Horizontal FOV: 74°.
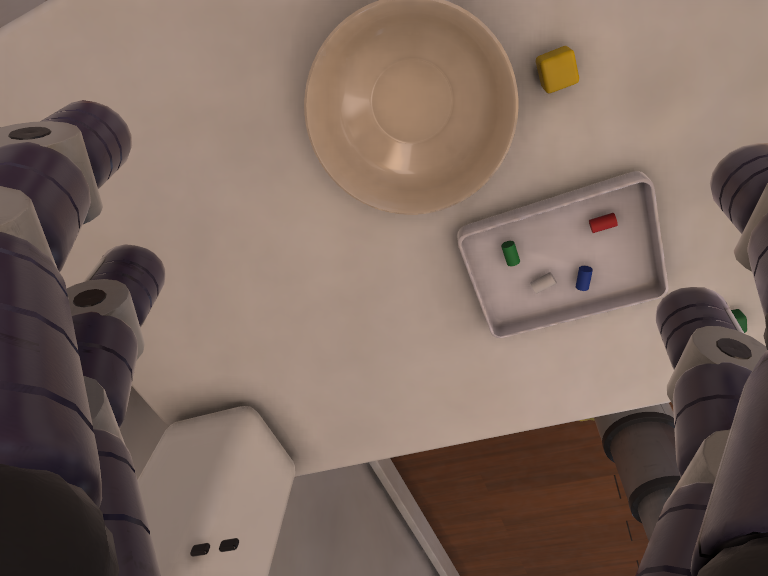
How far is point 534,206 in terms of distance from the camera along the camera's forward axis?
0.429 meters

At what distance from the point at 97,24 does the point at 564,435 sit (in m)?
1.692

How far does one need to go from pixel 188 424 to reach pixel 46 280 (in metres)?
0.554

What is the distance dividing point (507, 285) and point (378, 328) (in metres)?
0.138

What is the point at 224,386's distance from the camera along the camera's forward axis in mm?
595

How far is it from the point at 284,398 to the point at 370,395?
10.2 centimetres

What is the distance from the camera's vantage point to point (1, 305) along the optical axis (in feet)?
0.268

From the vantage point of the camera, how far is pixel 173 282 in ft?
1.702

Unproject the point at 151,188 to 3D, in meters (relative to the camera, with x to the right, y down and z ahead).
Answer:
(-0.211, -0.090, 0.463)

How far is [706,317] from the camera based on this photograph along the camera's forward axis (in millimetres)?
189

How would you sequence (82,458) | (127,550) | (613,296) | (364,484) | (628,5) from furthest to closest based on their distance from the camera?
1. (364,484)
2. (613,296)
3. (628,5)
4. (127,550)
5. (82,458)

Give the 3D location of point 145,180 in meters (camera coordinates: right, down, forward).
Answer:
(-0.215, -0.097, 0.459)

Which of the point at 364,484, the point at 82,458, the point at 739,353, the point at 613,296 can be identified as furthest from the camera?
the point at 364,484

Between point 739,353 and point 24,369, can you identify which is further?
point 739,353

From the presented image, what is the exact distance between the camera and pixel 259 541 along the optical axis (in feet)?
1.749

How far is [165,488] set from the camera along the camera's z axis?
52.3 centimetres

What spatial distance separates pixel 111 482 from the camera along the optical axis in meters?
0.124

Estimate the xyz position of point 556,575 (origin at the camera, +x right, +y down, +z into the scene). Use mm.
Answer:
(732, 1219, 2163)

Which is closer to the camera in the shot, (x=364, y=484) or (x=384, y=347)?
(x=384, y=347)

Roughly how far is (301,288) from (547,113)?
0.274m

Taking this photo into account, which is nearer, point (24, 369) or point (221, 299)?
point (24, 369)

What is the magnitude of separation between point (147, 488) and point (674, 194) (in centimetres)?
57.8

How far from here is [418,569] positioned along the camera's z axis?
1844 mm
